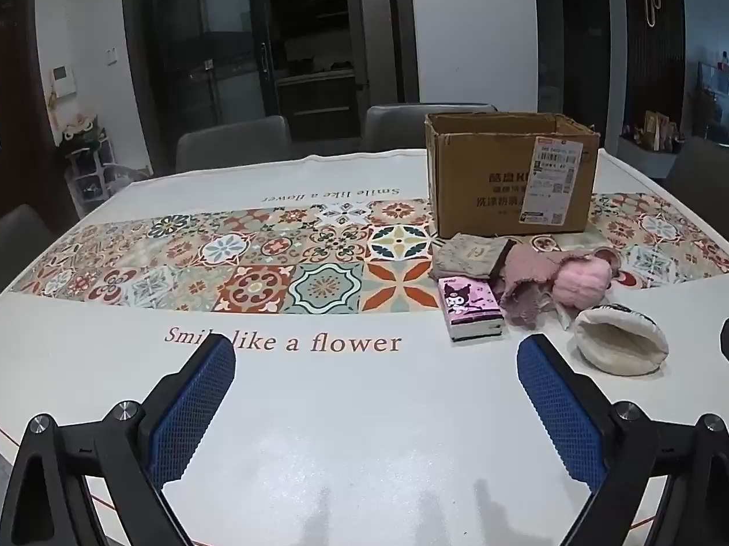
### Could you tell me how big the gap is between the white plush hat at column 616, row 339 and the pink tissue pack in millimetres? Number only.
66

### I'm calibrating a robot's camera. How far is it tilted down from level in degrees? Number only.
36

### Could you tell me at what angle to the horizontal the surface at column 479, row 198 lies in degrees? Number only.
89

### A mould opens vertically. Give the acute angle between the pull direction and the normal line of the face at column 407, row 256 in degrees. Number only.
0

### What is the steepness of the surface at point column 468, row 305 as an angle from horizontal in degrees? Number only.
1

